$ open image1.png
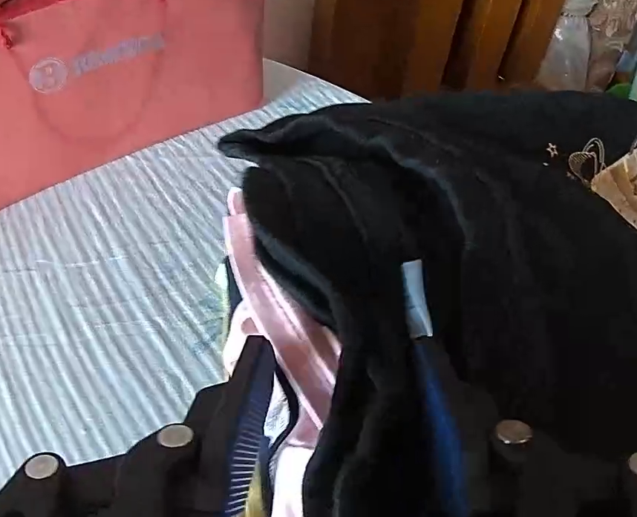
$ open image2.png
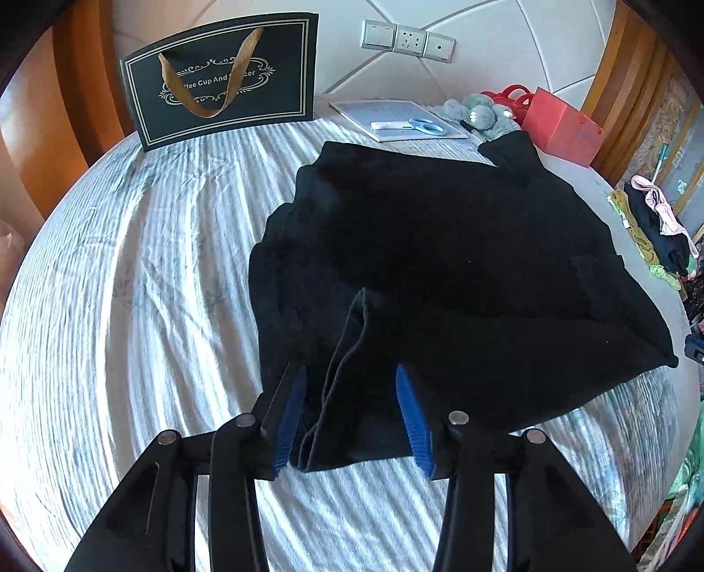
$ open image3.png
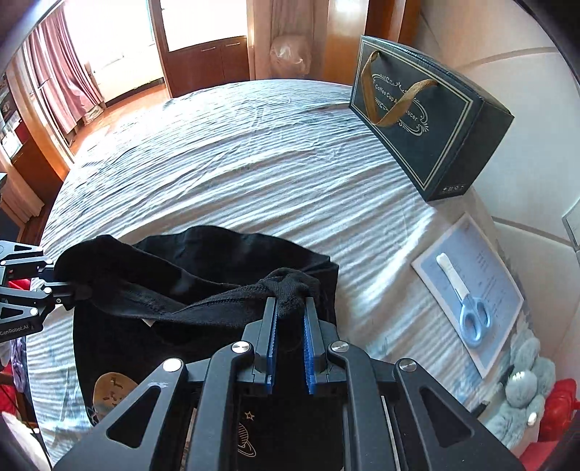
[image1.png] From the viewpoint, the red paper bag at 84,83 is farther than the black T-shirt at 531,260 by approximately 14.4 centimetres.
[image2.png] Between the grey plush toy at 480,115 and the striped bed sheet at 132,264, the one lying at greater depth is the grey plush toy.
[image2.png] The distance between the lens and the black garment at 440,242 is 22.9 centimetres.
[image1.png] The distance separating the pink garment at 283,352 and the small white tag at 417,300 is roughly 3.9 centimetres.
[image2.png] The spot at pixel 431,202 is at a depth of 25.9 centimetres.
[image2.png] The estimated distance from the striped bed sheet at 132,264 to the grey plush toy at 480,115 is 57.4 centimetres.
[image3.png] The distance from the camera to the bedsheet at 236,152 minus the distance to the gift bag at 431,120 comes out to 11.2 centimetres.
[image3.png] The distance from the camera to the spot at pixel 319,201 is 28.0 centimetres.
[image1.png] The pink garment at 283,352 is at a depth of 11.9 centimetres.
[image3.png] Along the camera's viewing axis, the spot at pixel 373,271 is 23.4 centimetres out.
